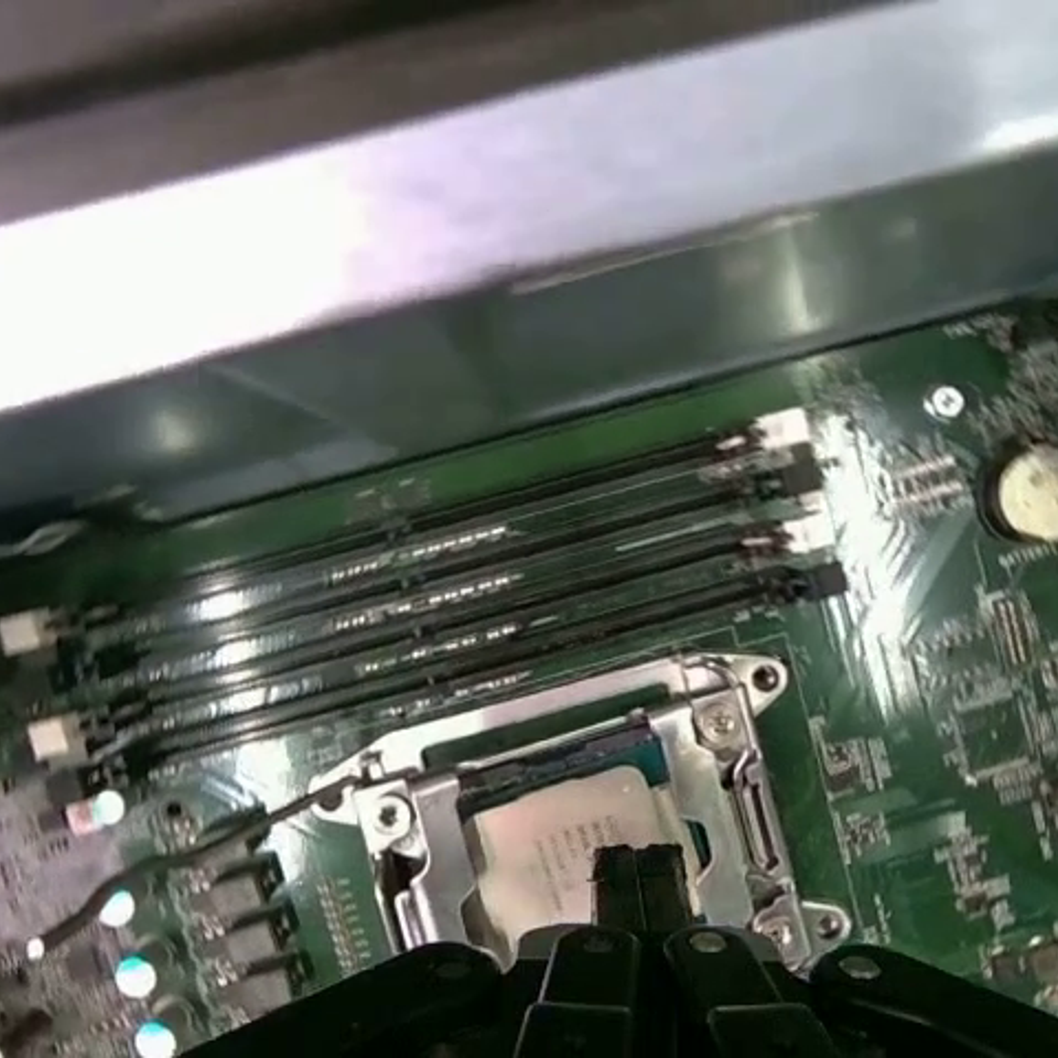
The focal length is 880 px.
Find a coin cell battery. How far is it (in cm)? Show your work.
Pixel: (1039, 488)
Endpoints: (1033, 441), (1033, 543)
Size in the image = 543 - 441 = 102 px
Physical size ≈ 2.1 cm
Depth = focal length × physical size / size in the image = 880 × 2.1 / 102 = 18.1 cm
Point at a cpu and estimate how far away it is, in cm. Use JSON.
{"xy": [538, 845], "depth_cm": 17.6}
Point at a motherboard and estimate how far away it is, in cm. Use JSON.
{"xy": [986, 662], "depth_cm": 18.9}
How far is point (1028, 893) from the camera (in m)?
0.191
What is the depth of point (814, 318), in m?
0.144
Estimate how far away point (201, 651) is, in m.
0.179
